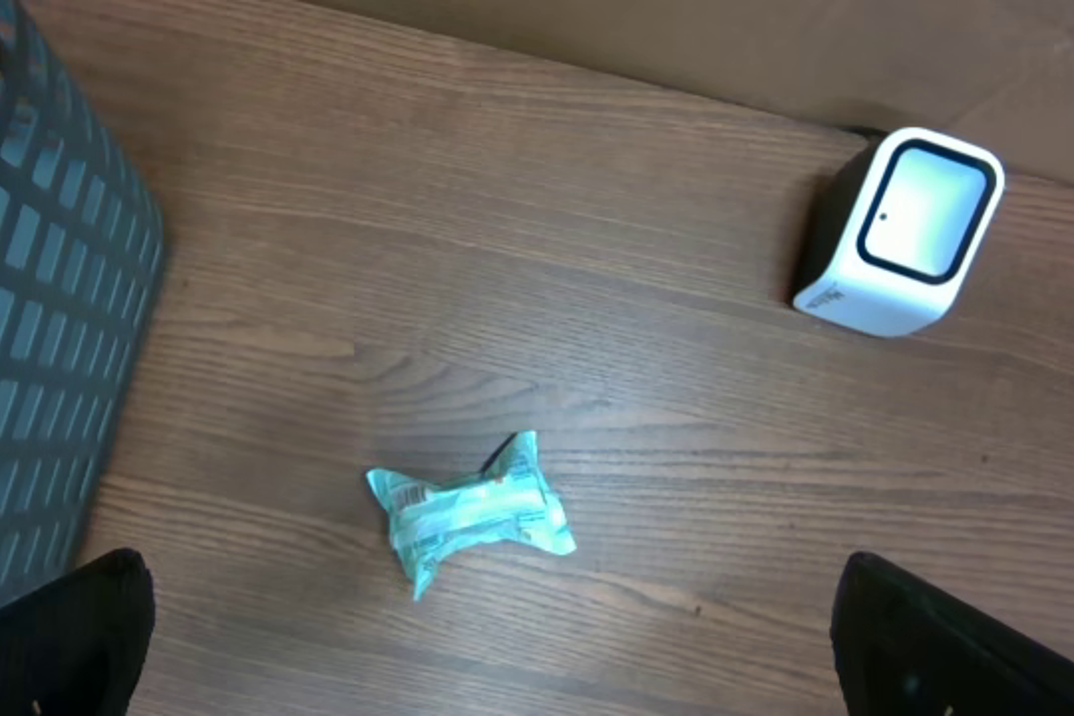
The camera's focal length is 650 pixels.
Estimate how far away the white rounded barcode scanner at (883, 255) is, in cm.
41.9
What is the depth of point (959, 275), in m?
0.428
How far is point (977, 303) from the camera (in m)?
0.502
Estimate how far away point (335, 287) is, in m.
0.466
